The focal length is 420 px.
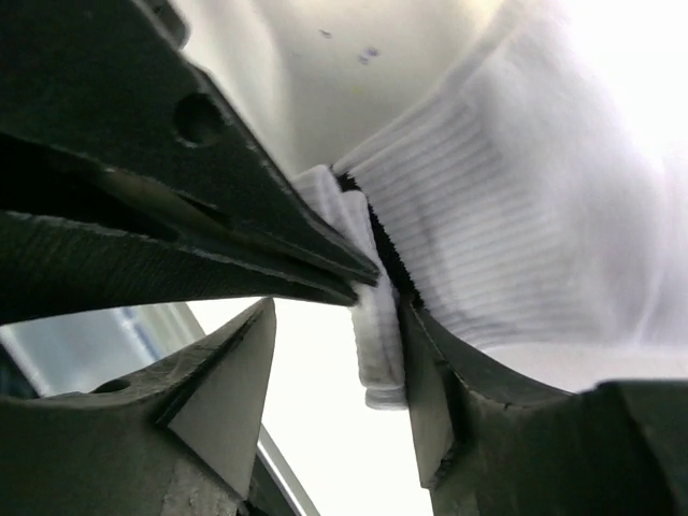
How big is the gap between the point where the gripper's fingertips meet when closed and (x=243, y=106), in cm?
8.3

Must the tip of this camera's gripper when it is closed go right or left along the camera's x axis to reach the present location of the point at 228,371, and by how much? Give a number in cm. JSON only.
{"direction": "left", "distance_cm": 2.3}

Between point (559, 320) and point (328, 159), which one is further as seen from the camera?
point (328, 159)

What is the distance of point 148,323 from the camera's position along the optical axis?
0.949 feet

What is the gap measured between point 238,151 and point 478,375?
60mm

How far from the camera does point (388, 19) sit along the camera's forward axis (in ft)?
0.375

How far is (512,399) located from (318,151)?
10.5 centimetres

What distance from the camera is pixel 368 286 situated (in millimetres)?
119

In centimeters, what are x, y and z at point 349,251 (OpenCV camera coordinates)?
(-0.1, -0.1, 10.5)

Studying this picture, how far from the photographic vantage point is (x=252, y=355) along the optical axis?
0.115m

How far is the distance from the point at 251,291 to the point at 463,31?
0.269 ft

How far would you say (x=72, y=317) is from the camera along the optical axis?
383 millimetres

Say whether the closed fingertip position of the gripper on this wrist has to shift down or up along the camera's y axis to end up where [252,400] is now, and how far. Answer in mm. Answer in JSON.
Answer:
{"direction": "down", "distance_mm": 21}

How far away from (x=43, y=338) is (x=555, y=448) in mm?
584

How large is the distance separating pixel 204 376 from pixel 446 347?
0.174ft

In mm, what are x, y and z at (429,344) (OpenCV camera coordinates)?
(18, 21, 101)

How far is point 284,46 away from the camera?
137mm

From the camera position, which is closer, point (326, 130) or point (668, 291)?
point (668, 291)

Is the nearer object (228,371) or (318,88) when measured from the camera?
(228,371)

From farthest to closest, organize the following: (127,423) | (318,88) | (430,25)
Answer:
(318,88), (430,25), (127,423)

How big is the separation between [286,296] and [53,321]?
0.447 m

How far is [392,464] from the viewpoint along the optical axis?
0.659 ft

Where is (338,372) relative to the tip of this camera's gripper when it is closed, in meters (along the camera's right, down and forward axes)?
(-0.001, 0.035, 0.045)

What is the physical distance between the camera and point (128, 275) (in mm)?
67

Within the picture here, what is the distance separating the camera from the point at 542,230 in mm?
109

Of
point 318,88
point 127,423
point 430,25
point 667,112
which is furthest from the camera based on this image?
point 318,88

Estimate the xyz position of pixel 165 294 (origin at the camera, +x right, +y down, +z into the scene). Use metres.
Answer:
(-0.033, 0.007, 0.075)
